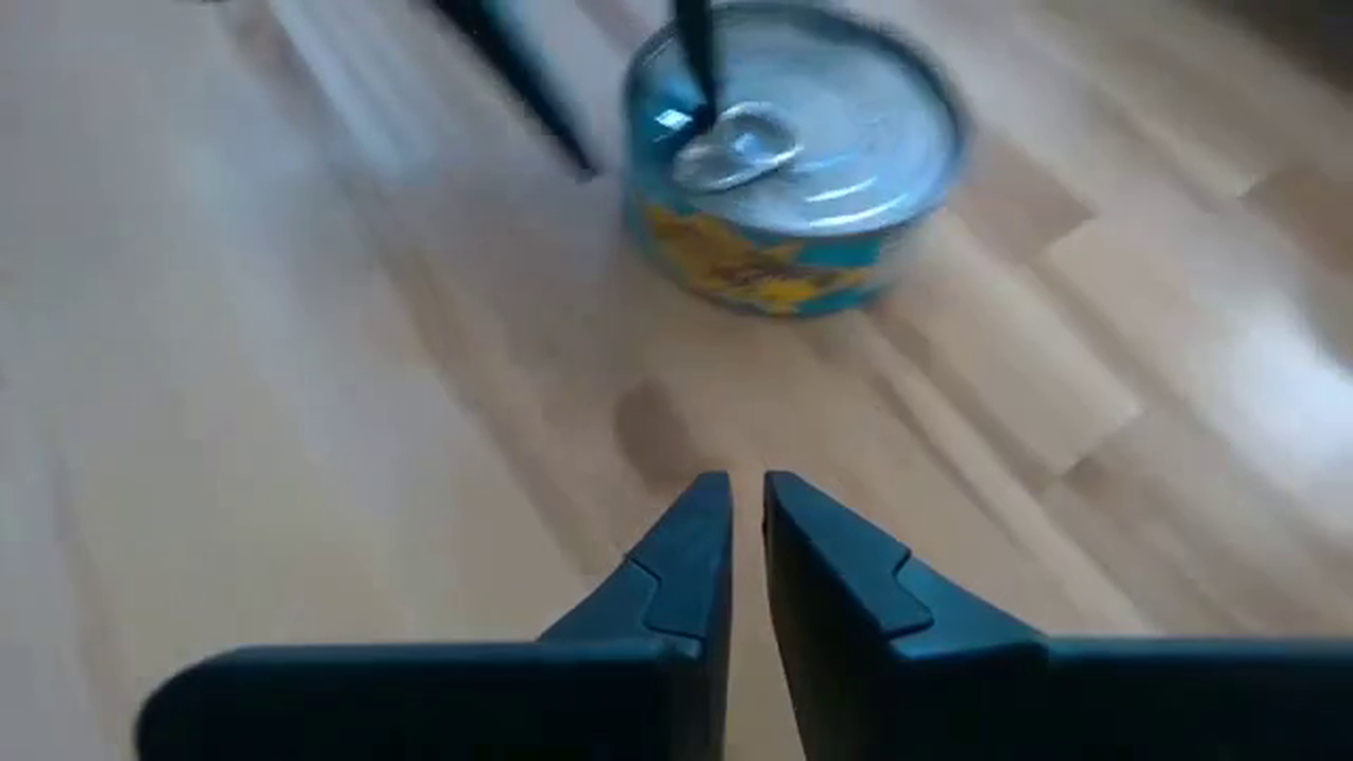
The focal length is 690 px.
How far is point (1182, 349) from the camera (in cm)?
18.2
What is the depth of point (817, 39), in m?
0.180
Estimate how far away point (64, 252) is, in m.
0.171
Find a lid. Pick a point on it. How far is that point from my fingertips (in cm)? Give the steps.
Where the fingertips would meet: at (756, 500), depth ≈ 10.9 cm
Lid: at (857, 98), depth ≈ 17.2 cm
Ahead = object depth − fingertip depth = 17.2 − 10.9 = 6.3 cm
Right of the fingertips ≈ 3.2 cm
Down from the fingertips ≈ -9.0 cm
Total distance = √(ahead² + right² + down²) = √(6.3² + 3.2² + (-9.0)²) = 11.4 cm
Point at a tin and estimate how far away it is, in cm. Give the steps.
Pixel: (776, 235)
Opposite edges: (628, 157), (962, 157)
Apparent size = 962 − 628 = 334 px
Physical size ≈ 8.0 cm
Distance from the camera = focal length × physical size ÷ apparent size = 690 × 8.0 ÷ 334 = 16.5 cm
